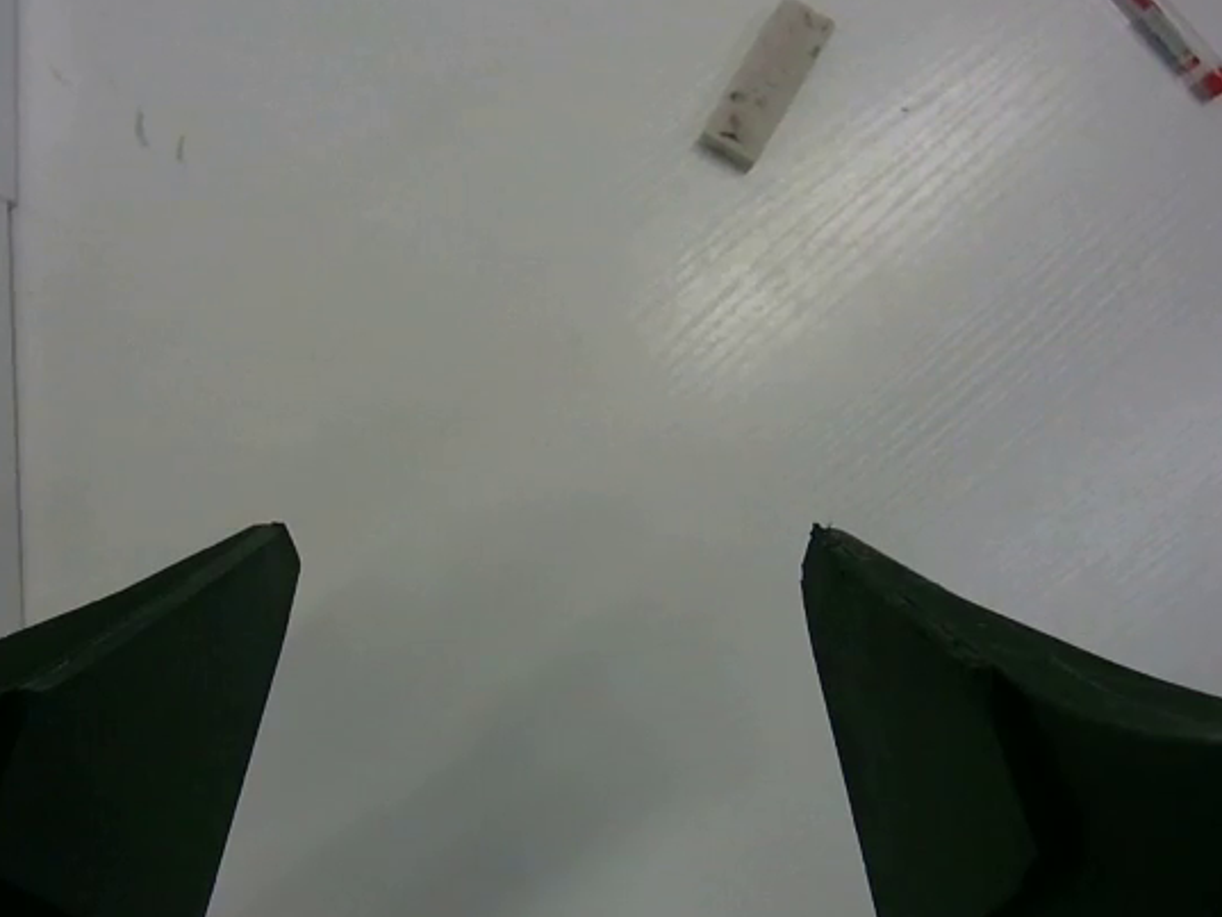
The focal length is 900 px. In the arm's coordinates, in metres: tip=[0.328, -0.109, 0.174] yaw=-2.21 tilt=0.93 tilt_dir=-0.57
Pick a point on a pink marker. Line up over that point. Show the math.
Pink marker: pixel (1186, 60)
Going straight down, the gripper lands at: (605, 517)
Error right in the picture ≈ 0.199 m
Error up in the picture ≈ 0.150 m
Picture right, in the arm's axes = (cos(yaw), sin(yaw)) = (cos(-2.21), sin(-2.21)) = (-0.597, -0.803)
Picture up, in the arm's axes = (-sin(yaw), cos(yaw)) = (0.803, -0.597)
Move = error right × picture right + error up × picture up = 0.199 × (-0.597, -0.803) + 0.150 × (0.803, -0.597) = (0.002, -0.249) m
New position = tip + move = (0.328, -0.109) + (0.002, -0.249) = (0.330, -0.358) m
Distance to move = √(0.002² + (-0.249)²) = 0.249 m
Lined up before moving (within 0.02 m)? 0.249 ≥ 0.02, so no
